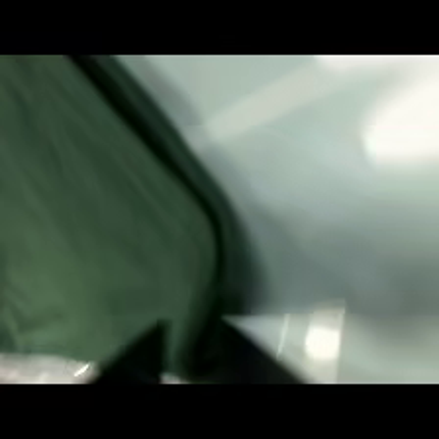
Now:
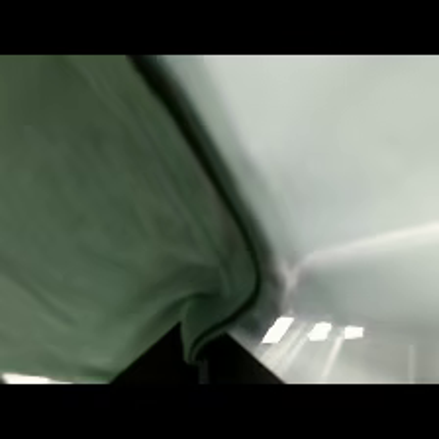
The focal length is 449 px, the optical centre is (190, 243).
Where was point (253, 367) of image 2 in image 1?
on the gripper
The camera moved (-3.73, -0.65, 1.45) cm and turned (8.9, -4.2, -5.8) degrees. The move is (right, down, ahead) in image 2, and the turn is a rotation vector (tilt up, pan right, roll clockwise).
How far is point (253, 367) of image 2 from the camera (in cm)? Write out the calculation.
Same point in image 1: it moves with the camera, so can't triangulate
Estimated depth: about 14.2 cm
